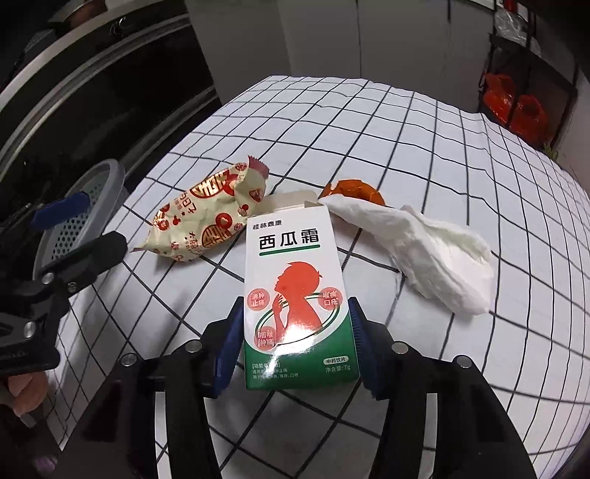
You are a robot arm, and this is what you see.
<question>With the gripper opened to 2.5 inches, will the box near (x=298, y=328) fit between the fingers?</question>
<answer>yes</answer>
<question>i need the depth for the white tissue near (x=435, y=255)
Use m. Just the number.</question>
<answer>0.091</answer>
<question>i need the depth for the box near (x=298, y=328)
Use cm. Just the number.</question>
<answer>9.6</answer>
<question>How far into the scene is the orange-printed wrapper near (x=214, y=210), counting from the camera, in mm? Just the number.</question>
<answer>137</answer>
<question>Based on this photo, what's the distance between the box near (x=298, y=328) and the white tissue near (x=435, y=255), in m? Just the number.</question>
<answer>0.072</answer>
